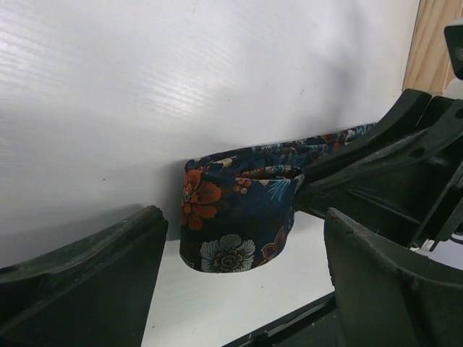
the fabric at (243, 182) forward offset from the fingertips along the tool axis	0.6 centimeters
